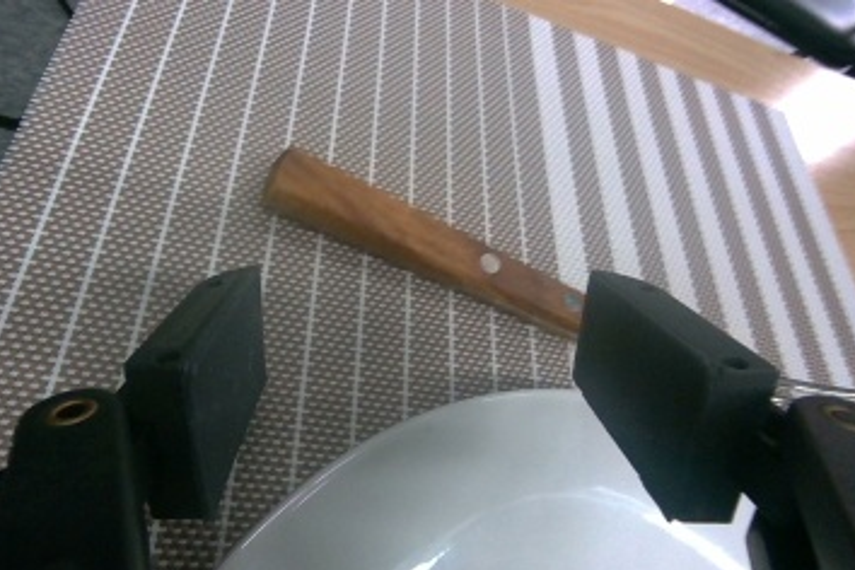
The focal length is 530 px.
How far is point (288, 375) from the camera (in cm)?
12.3
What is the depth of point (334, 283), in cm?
13.7
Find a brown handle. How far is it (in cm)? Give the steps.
Pixel: (315, 194)
Edge pixels: (415, 271), (439, 221)
Size in the image = √((439 - 415)² + (271 - 221)²) = 55 px
True size ≈ 1.5 cm
Distance from the camera = focal length · true size / size in the image = 530 · 1.5 / 55 = 14.5 cm
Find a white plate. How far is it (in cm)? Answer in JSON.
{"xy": [489, 491], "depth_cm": 11.4}
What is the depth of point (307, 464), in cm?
11.6
